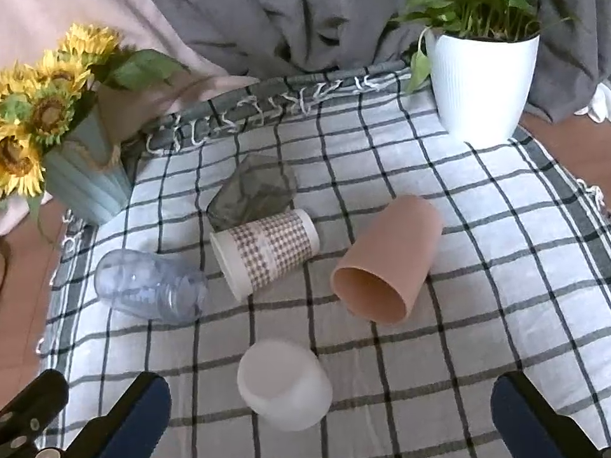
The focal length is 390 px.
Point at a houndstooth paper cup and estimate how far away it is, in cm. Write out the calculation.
Position in the image: (255, 254)
Opposite edges: (221, 269), (315, 229)
Apparent size = sqrt((315 - 221)**2 + (269 - 229)**2) = 102 px
True size ~ 9.9 cm
Depth = focal length * true size / apparent size = 390 * 9.9 / 102 = 37.9 cm
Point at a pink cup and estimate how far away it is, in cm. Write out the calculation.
Position in the image: (379, 300)
Opposite edges: (361, 316), (413, 196)
Apparent size = sqrt((413 - 361)**2 + (316 - 196)**2) = 131 px
True size ~ 12.3 cm
Depth = focal length * true size / apparent size = 390 * 12.3 / 131 = 36.6 cm
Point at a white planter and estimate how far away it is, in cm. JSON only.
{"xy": [481, 81], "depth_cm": 38.9}
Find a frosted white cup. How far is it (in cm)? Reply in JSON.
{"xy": [283, 383], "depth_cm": 27.3}
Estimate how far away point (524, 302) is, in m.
0.34
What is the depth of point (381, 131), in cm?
52.1
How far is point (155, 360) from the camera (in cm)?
37.5
